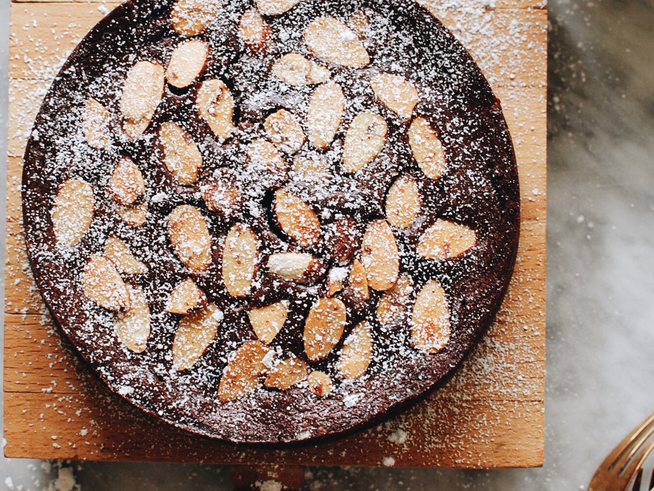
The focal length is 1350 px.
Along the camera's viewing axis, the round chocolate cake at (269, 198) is 47.0 cm out.
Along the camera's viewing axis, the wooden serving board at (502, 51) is 50.7 cm out.
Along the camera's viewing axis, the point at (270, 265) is 46.6 cm out.
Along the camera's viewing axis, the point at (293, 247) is 46.7 cm out.
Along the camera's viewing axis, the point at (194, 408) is 45.9 cm out.
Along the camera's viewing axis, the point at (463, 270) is 46.4 cm out.
